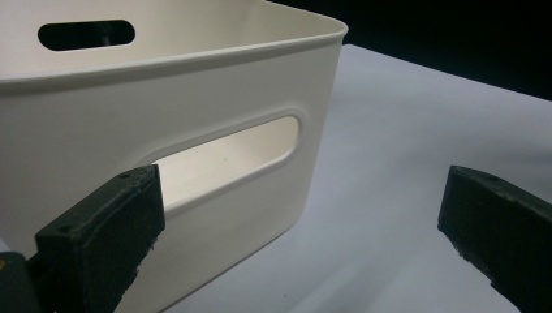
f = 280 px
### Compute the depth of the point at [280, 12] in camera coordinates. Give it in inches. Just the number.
7.6

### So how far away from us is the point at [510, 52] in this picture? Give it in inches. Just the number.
21.0

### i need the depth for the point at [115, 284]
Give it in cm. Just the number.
6.7

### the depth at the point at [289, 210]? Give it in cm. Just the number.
20.3

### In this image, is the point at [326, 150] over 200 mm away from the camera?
Yes

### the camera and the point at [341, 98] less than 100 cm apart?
Yes

